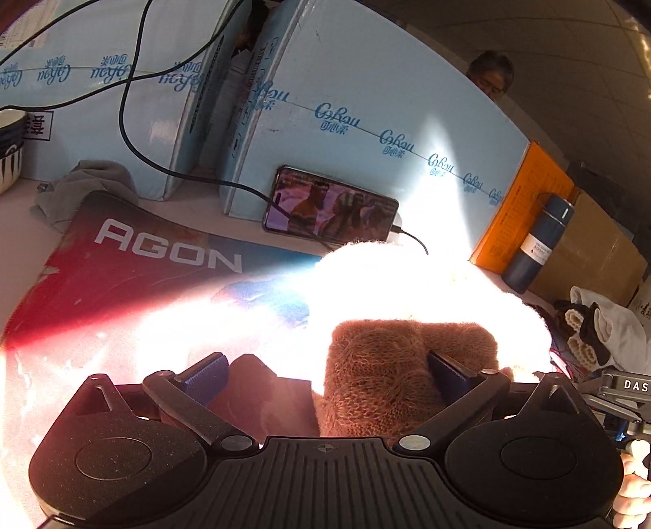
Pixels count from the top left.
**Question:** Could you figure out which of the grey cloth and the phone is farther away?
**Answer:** the phone

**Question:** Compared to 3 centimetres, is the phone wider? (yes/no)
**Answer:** yes

